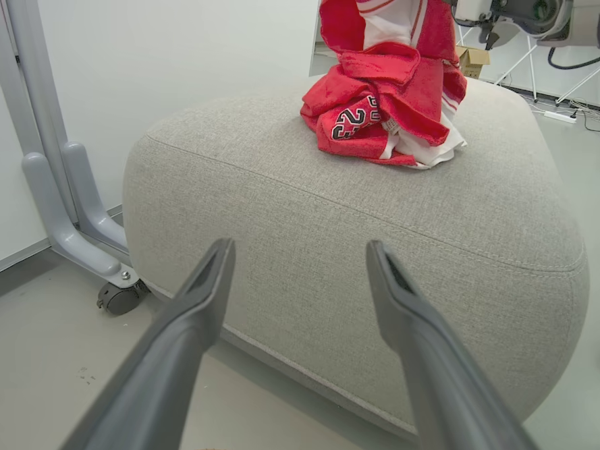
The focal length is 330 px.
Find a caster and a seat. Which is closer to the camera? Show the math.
Caster: at (118, 296), depth ~ 55.5 cm
Seat: at (330, 222), depth ~ 31.4 cm
Comparison: 31.4 < 55.5
Answer: seat
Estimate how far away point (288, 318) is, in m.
0.364
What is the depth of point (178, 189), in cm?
37.9
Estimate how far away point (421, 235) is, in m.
0.292
